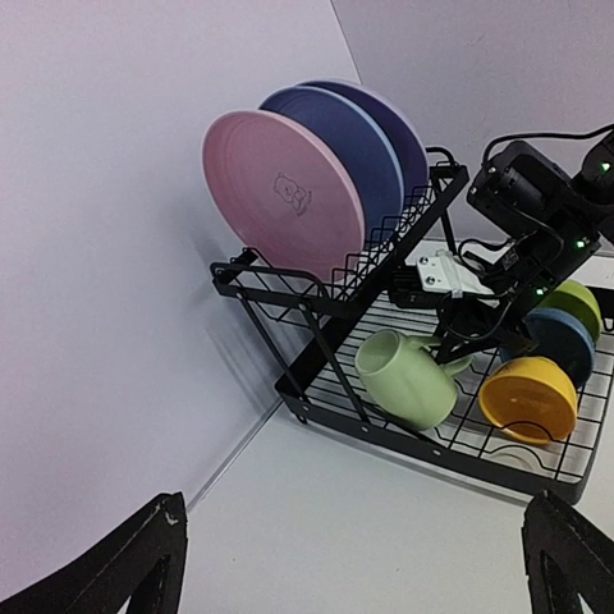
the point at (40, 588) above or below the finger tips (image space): below
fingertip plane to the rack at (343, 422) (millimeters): 340
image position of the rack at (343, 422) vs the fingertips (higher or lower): higher
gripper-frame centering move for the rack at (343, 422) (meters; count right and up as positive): (-0.017, -0.267)
